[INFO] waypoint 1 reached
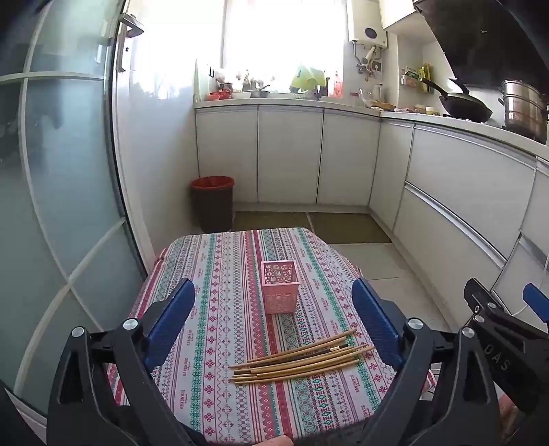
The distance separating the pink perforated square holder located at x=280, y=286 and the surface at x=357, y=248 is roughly 871 millimetres.
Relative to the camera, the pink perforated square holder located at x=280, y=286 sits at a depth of 404 millimetres.
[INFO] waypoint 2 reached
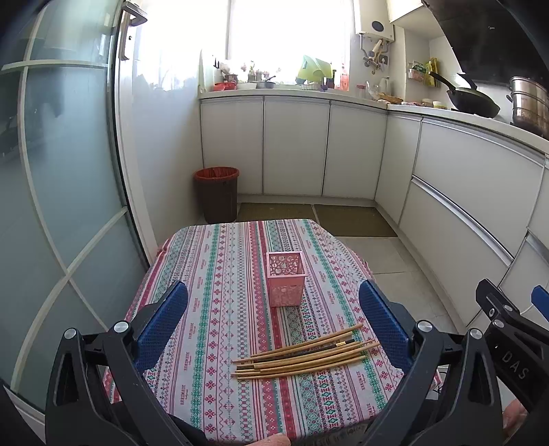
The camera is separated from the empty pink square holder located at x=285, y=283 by 402 millimetres.
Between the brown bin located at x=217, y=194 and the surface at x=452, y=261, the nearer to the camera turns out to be the surface at x=452, y=261.
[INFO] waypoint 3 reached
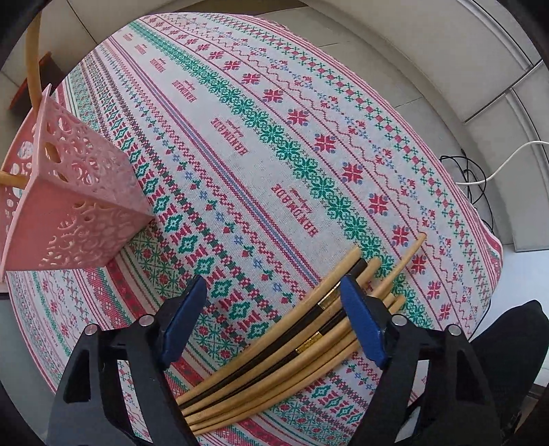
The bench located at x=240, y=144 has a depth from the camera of 141 millimetres.
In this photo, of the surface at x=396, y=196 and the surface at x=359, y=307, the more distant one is the surface at x=396, y=196.
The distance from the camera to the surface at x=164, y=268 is 130 millimetres.
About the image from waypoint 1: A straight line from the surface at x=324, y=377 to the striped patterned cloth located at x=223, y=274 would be 375 millimetres long.
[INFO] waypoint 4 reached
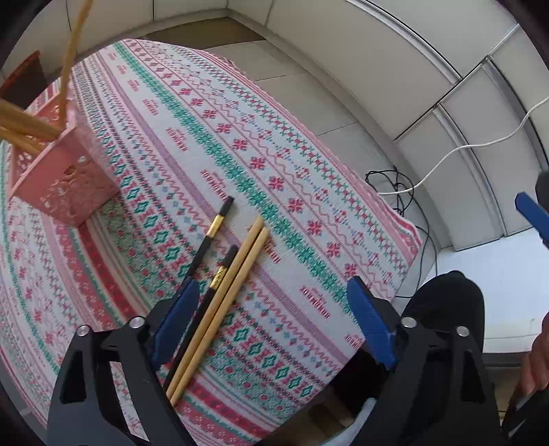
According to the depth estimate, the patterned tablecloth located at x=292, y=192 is 210 millimetres from the camera.
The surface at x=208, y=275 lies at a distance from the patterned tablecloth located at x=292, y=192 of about 112 millimetres.
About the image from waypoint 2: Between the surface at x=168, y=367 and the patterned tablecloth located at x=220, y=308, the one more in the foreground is the surface at x=168, y=367.
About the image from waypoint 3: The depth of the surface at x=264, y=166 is 139 millimetres.
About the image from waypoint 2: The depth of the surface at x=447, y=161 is 645 millimetres.
